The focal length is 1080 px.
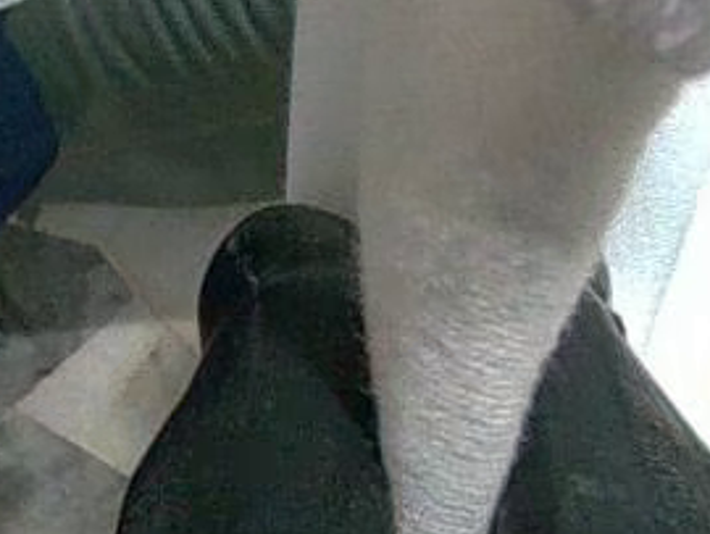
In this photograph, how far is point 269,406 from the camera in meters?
0.061

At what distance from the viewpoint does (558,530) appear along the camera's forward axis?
5.6 centimetres

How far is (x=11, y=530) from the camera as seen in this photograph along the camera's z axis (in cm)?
89.8

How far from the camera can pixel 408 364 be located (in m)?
0.061

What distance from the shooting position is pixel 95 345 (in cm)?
93.0

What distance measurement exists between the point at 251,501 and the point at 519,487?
14 mm

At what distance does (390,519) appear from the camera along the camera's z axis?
0.191 ft

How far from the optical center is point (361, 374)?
0.204 ft

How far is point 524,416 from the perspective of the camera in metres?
0.061

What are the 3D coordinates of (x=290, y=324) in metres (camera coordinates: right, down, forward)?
(-0.004, 0.003, 0.066)

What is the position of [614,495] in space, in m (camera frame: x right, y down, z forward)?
(0.013, 0.012, 0.057)

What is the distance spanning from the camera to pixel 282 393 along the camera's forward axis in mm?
61

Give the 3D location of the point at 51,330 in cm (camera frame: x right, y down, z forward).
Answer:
(-27.2, 5.6, 95.3)
